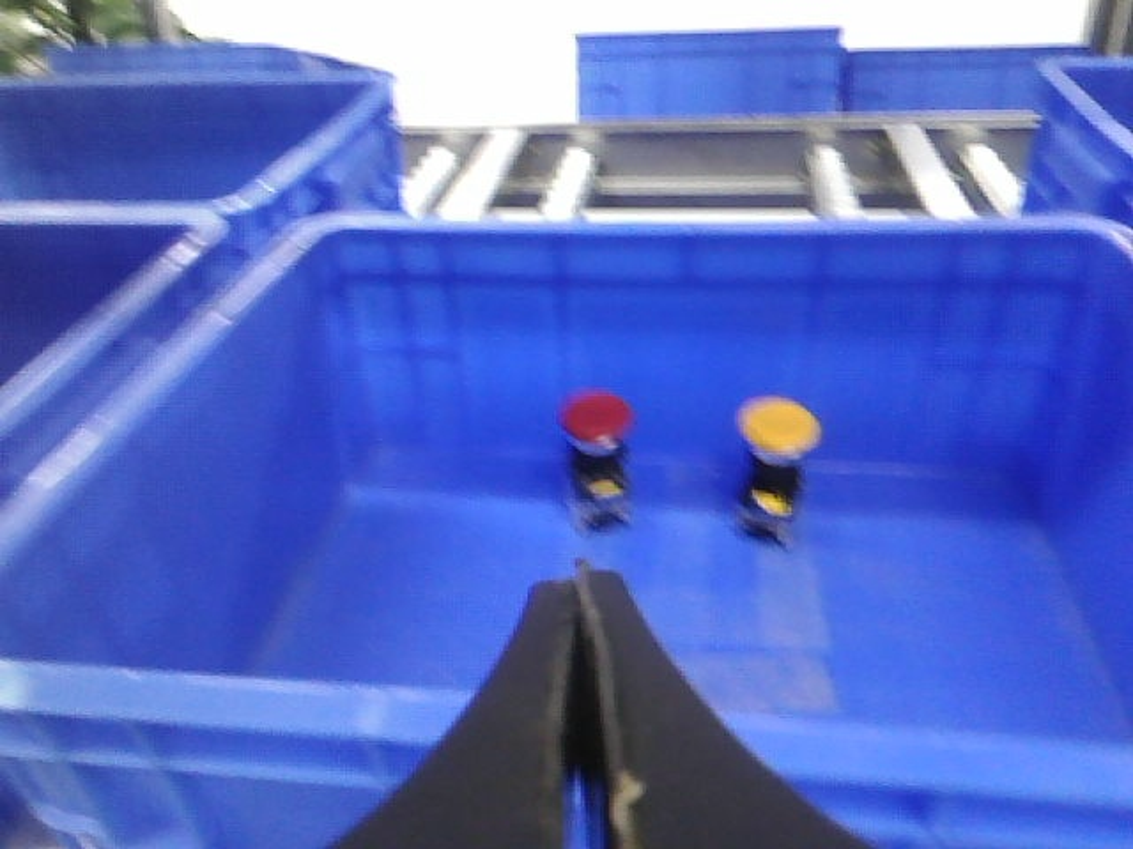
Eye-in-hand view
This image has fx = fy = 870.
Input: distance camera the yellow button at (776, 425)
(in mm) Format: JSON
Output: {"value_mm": 447}
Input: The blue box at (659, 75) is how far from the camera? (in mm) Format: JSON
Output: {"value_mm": 1422}
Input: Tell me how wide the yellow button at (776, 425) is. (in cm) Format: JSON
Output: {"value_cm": 4.1}
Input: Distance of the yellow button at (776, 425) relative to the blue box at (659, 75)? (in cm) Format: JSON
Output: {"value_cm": 111.8}
